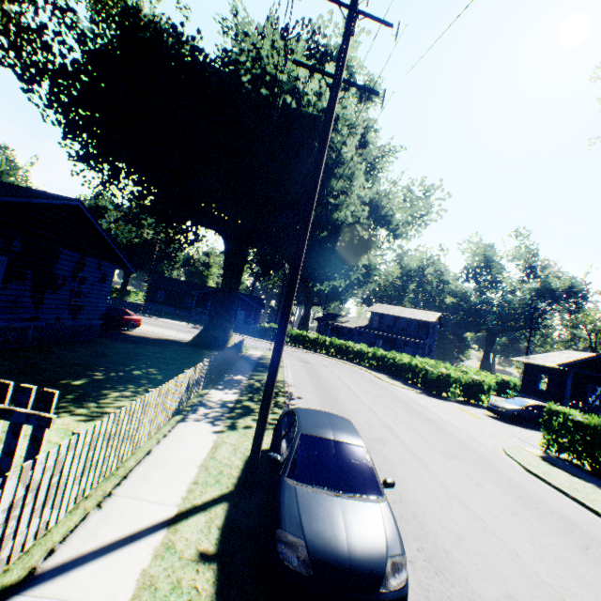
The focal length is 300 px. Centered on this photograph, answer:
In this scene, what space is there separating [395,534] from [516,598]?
262 cm

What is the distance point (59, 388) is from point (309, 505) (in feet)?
29.4

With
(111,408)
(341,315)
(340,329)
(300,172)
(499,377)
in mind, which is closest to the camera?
(111,408)

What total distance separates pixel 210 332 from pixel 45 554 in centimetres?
1995

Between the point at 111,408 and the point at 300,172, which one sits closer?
the point at 111,408

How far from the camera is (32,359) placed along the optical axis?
37.3 feet

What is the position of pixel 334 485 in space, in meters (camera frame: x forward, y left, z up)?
(4.69, -0.53, -2.89)

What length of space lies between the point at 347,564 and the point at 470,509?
17.8 ft

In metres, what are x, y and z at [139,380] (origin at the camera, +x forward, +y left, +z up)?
(11.58, 6.21, -3.09)

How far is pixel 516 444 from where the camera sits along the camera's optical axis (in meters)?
13.9

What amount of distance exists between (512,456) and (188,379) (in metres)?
12.7

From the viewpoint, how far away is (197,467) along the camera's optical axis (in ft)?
20.7

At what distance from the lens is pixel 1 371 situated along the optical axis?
9492 millimetres

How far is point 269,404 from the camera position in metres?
6.02

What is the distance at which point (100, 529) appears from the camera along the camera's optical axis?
421 cm

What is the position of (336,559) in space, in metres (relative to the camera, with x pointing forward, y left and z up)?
(3.57, -0.43, -3.08)

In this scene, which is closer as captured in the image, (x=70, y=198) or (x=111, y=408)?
(x=111, y=408)

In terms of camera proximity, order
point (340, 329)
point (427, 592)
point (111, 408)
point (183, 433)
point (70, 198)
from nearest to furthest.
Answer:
point (427, 592), point (183, 433), point (111, 408), point (70, 198), point (340, 329)

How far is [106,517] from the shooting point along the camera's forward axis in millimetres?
4441

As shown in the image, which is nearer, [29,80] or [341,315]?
[29,80]

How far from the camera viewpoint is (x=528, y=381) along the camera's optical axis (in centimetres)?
3203

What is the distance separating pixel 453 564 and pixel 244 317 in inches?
2050

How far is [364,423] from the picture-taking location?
12.4 meters
